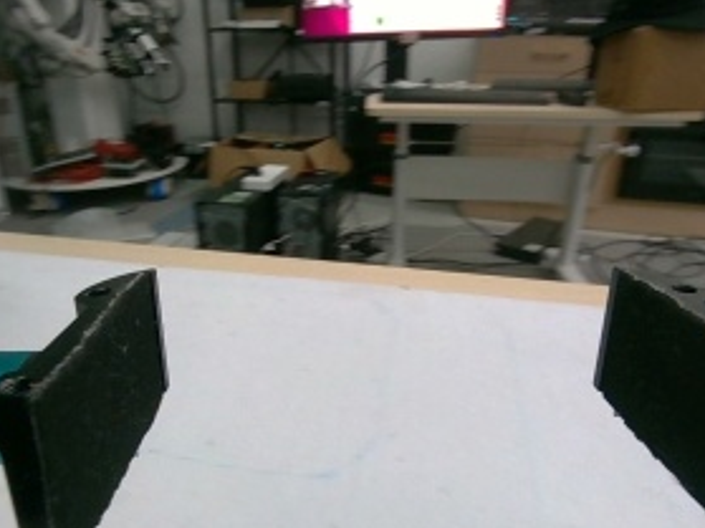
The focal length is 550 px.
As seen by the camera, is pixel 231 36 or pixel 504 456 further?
pixel 231 36

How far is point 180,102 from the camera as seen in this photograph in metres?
3.203

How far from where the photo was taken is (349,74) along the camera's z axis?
2.990 metres

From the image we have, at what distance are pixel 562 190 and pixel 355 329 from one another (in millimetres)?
1682

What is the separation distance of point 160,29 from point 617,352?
130.25 inches

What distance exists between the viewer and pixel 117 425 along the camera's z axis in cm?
7.9

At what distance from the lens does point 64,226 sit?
233.3 centimetres

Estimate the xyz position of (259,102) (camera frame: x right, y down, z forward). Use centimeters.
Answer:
(-52.0, -89.2, 302.8)

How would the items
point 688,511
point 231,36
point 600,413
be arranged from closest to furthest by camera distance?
point 688,511, point 600,413, point 231,36

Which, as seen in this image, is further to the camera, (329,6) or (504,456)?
(329,6)

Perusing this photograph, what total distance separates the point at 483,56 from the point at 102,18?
1887 mm

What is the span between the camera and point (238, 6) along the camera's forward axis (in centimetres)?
299.8

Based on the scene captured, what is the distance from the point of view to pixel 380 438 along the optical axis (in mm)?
264

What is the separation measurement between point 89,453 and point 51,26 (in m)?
2.844

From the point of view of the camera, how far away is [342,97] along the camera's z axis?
288.6cm

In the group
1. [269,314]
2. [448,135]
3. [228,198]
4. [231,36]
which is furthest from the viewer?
[231,36]

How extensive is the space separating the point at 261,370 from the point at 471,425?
0.387 ft

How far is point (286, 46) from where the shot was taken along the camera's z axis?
3.024m

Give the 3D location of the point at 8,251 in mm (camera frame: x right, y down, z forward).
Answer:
(-308, -11, 473)

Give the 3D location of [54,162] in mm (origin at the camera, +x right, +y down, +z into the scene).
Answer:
(-1455, -493, 2600)

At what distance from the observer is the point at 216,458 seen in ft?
0.809

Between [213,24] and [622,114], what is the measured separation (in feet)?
7.901

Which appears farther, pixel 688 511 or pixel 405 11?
pixel 405 11
